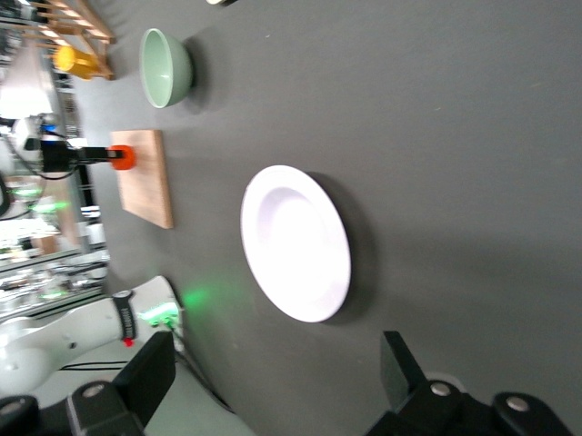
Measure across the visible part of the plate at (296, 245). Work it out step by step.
Physical size ≈ 21.4 cm
Edge pixels: (269, 167), (321, 320)
Size in pixels = sqrt((321 - 269)^2 + (320 - 167)^2) = 162 px
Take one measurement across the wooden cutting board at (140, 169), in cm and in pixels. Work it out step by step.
Physical size ≈ 23.9 cm
Edge pixels: (135, 130), (147, 219)
Size in pixels = sqrt((147 - 135)^2 + (219 - 130)^2) = 90 px
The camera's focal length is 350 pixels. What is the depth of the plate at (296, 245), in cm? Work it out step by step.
Depth = focal length * physical size / size in pixels = 350 * 21.4 / 162 = 46.2 cm
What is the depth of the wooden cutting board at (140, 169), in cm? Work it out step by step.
Depth = focal length * physical size / size in pixels = 350 * 23.9 / 90 = 92.9 cm
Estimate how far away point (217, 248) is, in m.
0.713
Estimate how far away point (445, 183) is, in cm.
33.4
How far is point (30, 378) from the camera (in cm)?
71.2
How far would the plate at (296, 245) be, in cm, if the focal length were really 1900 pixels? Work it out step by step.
Depth = focal length * physical size / size in pixels = 1900 * 21.4 / 162 = 251.0 cm
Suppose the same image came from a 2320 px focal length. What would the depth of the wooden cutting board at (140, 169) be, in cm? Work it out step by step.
Depth = focal length * physical size / size in pixels = 2320 * 23.9 / 90 = 616.1 cm
